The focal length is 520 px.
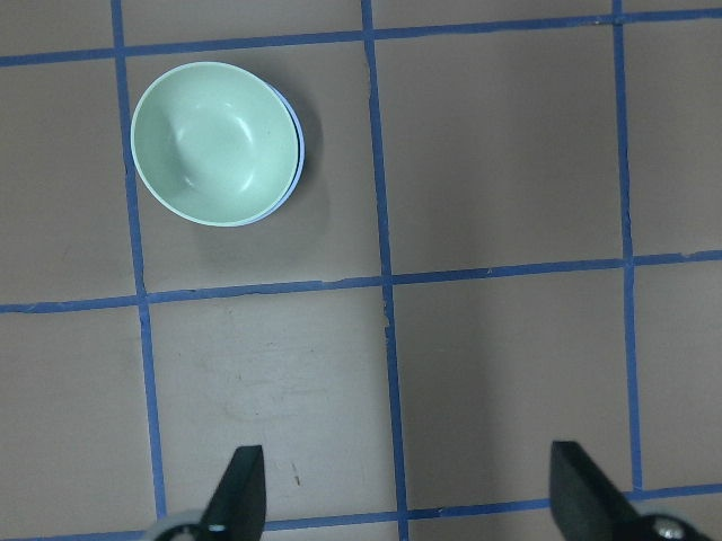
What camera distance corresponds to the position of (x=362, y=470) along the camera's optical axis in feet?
1.731

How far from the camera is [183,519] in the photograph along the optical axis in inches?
20.43

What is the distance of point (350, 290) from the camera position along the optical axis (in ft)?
1.704

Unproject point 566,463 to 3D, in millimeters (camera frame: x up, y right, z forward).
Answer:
(-49, 52, 135)

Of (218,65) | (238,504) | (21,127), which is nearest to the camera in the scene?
(238,504)

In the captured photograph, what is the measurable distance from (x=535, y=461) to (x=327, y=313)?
0.258 metres

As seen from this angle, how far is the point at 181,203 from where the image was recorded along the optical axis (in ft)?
1.509

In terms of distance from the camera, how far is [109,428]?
0.521 m

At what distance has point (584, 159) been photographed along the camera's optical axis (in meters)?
0.517

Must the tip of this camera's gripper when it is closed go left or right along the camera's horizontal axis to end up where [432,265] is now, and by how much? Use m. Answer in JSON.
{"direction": "right", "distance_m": 0.056}

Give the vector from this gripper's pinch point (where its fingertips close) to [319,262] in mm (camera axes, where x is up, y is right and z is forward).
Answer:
(68, -56, 358)

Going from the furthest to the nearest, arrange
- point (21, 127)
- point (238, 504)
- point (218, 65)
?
point (21, 127)
point (218, 65)
point (238, 504)

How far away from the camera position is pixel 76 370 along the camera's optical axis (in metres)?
0.517

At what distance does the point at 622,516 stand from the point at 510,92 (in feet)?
1.545

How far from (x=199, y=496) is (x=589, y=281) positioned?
44.7 centimetres

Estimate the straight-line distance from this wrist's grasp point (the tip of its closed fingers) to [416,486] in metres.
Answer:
0.404

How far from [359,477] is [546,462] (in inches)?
7.50

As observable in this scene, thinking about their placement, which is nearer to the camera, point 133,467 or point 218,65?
point 218,65

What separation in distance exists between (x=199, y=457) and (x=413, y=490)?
0.716 feet

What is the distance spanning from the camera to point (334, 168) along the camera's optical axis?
51.4 cm

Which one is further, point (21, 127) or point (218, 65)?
point (21, 127)

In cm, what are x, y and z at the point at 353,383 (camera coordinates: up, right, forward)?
(-11.1, -1.0, 52.4)

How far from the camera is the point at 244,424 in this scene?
523mm

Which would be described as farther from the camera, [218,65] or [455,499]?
[455,499]

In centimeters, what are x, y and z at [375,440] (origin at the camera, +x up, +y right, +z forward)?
(-16.9, 1.1, 52.6)

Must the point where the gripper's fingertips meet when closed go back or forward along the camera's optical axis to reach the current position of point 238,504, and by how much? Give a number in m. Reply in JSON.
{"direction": "back", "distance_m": 0.040}

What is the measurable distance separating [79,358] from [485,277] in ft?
1.346
